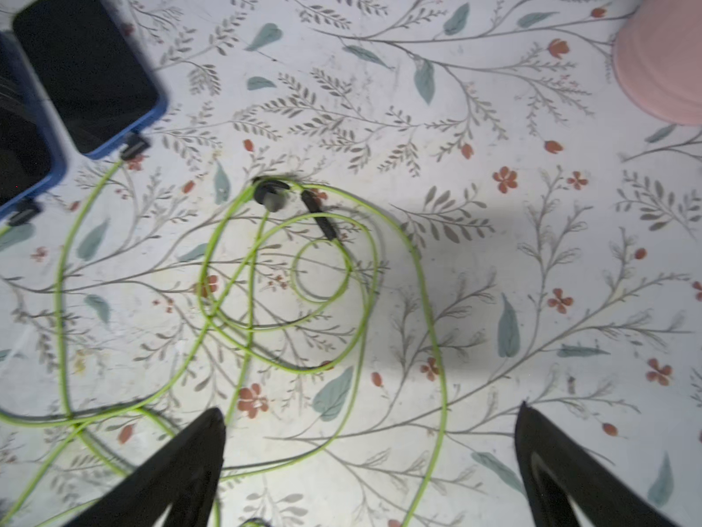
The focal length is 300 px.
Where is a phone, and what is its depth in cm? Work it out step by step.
Position in the image: (105, 94)
Edges: (46, 92), (128, 43)
Size in the image = sqrt((128 - 46)^2 + (92 - 43)^2) = 96 px
True size: about 7.1 cm
Depth = focal length * true size / size in the image = 300 * 7.1 / 96 = 22.2 cm
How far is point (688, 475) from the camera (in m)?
0.159
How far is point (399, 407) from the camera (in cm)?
17.4
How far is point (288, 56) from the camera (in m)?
0.225
